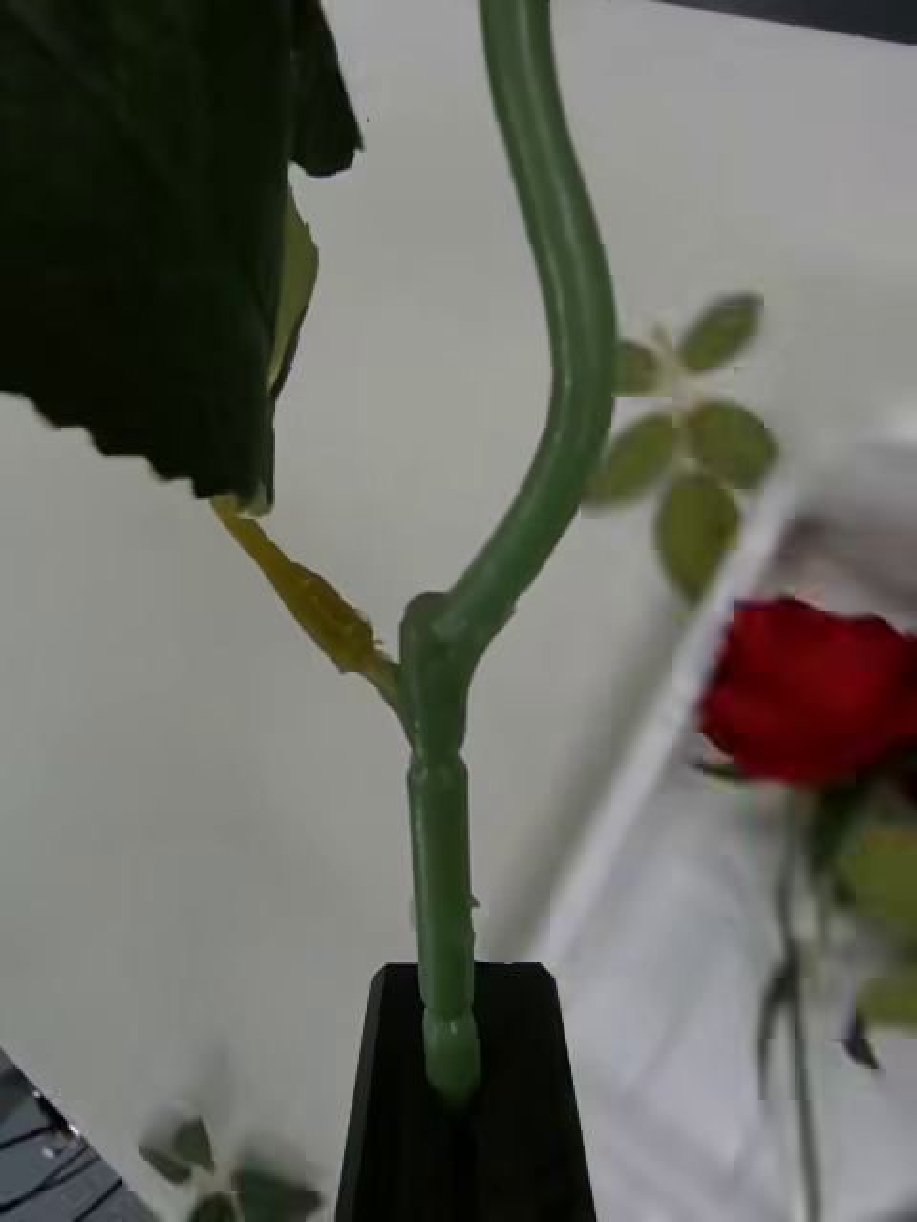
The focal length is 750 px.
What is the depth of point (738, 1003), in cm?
32.8
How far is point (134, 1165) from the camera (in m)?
0.443
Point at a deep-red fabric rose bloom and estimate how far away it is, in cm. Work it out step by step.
Position in the image: (782, 690)
Opposite edges: (795, 782), (833, 614)
Size in the image = √((833 - 795)² + (782 - 614)²) = 172 px
True size ≈ 6.3 cm
Depth = focal length · true size / size in the image = 750 · 6.3 / 172 = 27.5 cm
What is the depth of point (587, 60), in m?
0.395
